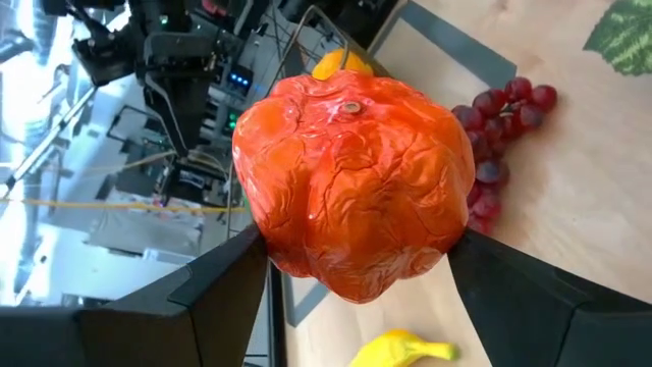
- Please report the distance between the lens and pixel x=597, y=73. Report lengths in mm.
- About 213 millimetres from the camera.
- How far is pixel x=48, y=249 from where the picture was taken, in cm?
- Pixel x=48, y=249 sits about 424.5 centimetres away.
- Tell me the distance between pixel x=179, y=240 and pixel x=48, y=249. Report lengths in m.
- That's roughly 1.596 metres.
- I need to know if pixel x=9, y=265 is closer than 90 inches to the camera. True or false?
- False.
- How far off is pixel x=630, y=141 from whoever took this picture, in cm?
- 18.7 centimetres.
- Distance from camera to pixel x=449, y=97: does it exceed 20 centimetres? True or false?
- True.
